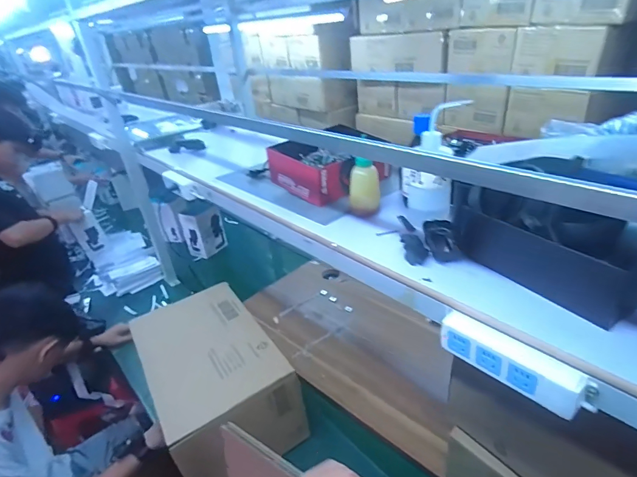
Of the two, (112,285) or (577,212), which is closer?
(577,212)

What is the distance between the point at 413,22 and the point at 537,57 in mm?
484

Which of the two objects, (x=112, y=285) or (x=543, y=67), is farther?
(x=112, y=285)

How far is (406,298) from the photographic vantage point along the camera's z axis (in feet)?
1.882

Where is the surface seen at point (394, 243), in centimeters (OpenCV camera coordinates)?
(13.0, 0.9, 63.5)

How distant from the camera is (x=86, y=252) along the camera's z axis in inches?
72.44

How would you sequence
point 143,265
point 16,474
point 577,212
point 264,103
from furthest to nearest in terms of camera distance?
point 264,103, point 143,265, point 16,474, point 577,212

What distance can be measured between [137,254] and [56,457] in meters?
0.797

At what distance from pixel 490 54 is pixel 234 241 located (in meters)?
1.338

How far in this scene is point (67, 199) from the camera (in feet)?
6.727

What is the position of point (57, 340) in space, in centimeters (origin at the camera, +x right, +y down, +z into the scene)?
(-65.0, 25.7, 99.5)

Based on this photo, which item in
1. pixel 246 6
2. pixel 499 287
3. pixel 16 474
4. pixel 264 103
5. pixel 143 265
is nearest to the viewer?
pixel 499 287

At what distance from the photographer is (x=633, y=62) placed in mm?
1110

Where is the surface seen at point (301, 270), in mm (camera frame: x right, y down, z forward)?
(-66, 137, 1596)

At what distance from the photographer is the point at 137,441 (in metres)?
0.985

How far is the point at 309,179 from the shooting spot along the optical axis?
31.67 inches

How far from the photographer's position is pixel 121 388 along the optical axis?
1.490m

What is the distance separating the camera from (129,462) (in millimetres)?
975

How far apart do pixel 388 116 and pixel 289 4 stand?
580mm

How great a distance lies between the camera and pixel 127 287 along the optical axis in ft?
5.283

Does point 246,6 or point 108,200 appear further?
point 108,200

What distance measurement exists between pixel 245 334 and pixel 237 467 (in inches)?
17.59

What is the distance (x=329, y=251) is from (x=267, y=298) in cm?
85.4
